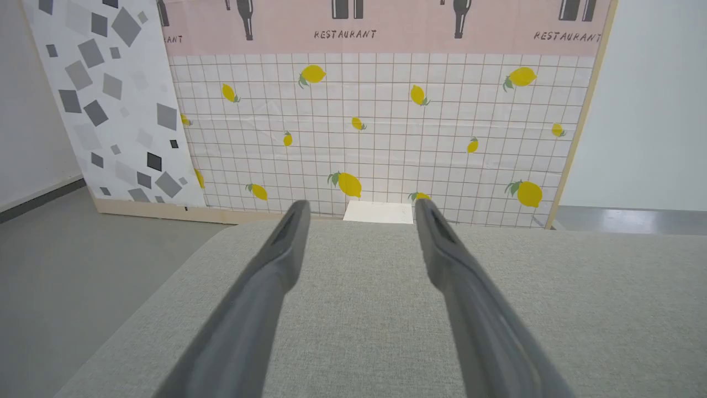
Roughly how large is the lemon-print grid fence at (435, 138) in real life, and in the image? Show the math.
Physical span ≈ 123.8 cm
Edge pixels: (186, 132), (570, 142)
Span in the image = √((570 - 186)² + (142 - 132)²) = 384 px
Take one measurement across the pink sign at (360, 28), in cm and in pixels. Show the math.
Physical span ≈ 123.5 cm
Edge pixels: (163, 28), (602, 28)
Span in the image = 602 - 163 = 439 px
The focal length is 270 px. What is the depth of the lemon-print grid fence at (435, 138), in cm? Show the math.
Distance from the camera = focal length · physical span / span in the image = 270 · 123.8 / 384 = 87.0 cm
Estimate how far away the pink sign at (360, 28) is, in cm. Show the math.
Distance from the camera = focal length · physical span / span in the image = 270 · 123.5 / 439 = 76.0 cm
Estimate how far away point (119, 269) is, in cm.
90.2
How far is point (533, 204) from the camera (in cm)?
88.3
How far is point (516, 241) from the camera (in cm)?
37.7
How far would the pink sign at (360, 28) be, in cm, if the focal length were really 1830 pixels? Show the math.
Distance from the camera = focal length · physical span / span in the image = 1830 · 123.5 / 439 = 514.8 cm
